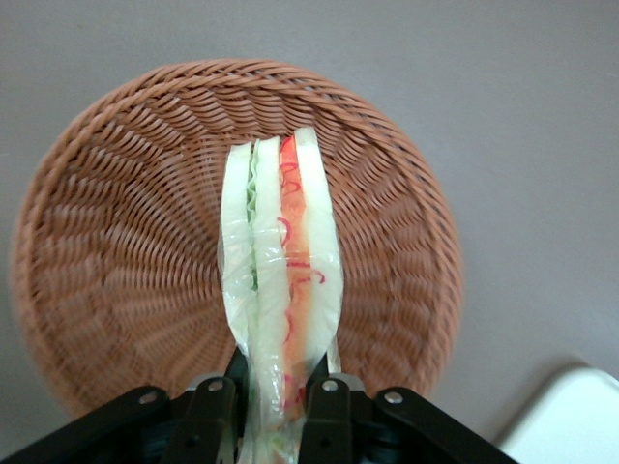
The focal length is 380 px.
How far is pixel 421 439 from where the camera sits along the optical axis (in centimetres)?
9.3

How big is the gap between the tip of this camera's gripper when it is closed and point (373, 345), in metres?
0.144

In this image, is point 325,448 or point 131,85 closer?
point 325,448

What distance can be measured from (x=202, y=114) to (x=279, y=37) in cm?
8.4

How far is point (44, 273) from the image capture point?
250 mm

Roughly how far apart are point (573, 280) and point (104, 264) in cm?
37.2

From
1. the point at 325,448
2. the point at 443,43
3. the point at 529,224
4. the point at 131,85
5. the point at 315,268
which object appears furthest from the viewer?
the point at 529,224

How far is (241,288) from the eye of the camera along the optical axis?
14.1cm

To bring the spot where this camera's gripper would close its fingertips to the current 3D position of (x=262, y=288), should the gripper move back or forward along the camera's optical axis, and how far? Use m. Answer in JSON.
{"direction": "back", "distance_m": 0.025}

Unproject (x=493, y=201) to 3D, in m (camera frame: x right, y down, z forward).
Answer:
(0.143, -0.028, 0.294)

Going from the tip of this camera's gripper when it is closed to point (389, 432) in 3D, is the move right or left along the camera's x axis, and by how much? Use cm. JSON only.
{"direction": "right", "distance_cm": 3.3}

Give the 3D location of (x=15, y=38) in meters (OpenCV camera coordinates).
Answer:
(-0.211, -0.142, 0.267)

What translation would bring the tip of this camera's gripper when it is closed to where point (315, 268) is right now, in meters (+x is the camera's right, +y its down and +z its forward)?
(0.013, -0.041, -0.021)

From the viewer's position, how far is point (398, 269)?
0.916 feet

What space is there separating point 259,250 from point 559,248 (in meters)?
0.271

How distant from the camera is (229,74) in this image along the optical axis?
220 millimetres

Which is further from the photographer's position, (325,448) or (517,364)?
(517,364)

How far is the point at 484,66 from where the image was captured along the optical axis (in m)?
0.277

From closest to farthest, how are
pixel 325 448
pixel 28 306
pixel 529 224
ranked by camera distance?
pixel 325 448 → pixel 28 306 → pixel 529 224

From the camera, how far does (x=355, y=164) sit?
0.864 feet

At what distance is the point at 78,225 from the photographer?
0.259 metres

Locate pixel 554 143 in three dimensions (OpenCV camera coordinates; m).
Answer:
(0.187, -0.072, 0.288)

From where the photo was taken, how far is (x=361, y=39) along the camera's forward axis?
27.3 centimetres

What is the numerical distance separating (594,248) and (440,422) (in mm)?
285

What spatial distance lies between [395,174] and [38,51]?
26.9 cm

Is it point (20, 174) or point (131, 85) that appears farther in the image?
point (20, 174)

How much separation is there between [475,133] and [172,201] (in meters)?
0.233
